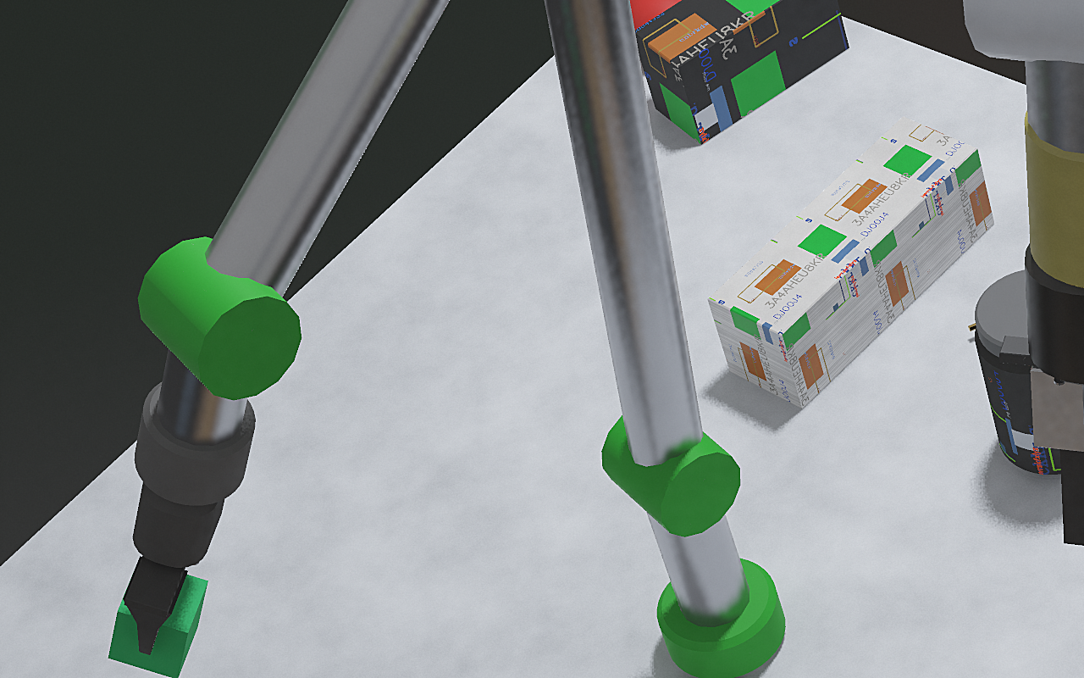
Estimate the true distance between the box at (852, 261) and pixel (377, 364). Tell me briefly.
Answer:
Around 1.2 ft, point to point.
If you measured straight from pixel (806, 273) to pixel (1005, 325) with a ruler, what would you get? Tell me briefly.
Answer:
About 0.6 ft, straight-line.
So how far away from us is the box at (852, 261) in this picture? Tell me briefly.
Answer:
About 7.3 ft from the camera.
